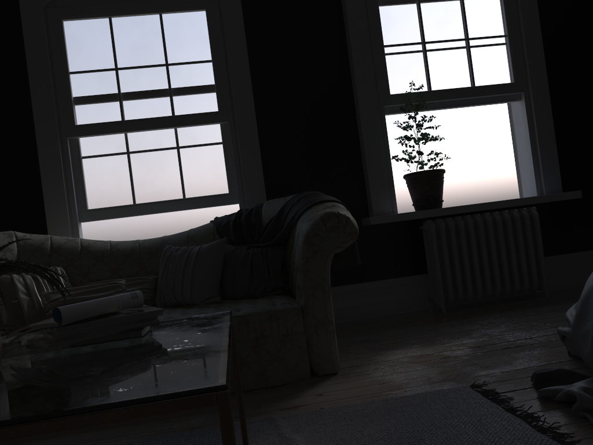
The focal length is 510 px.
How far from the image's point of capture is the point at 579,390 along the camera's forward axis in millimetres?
1931

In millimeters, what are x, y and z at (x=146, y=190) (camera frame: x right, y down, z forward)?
(-1306, -370, 4479)

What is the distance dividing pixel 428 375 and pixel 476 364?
0.99 feet

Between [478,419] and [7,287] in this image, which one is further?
[7,287]

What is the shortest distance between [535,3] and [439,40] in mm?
997

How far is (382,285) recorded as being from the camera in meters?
4.72

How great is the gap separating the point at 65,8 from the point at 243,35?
1516 mm

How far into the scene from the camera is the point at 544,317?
3.77 m

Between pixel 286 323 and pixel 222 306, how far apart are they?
1.61 feet

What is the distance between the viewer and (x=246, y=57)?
450cm

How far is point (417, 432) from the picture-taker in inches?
78.4

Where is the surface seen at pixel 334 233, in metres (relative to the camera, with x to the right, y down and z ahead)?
(0.22, 0.00, 2.99)

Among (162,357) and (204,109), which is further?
(204,109)

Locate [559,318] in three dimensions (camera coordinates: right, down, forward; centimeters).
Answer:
(188, 62, 367)

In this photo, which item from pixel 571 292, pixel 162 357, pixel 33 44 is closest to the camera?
pixel 162 357

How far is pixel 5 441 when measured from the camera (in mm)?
2541

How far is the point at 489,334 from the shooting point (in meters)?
3.50

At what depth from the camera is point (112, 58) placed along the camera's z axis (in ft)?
14.5

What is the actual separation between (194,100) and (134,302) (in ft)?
10.3

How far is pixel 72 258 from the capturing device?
375 centimetres

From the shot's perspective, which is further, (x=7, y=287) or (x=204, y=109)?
(x=204, y=109)

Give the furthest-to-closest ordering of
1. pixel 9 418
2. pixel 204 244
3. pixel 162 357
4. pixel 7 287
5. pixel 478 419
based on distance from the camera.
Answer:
1. pixel 204 244
2. pixel 7 287
3. pixel 478 419
4. pixel 162 357
5. pixel 9 418

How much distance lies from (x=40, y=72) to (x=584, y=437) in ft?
14.8
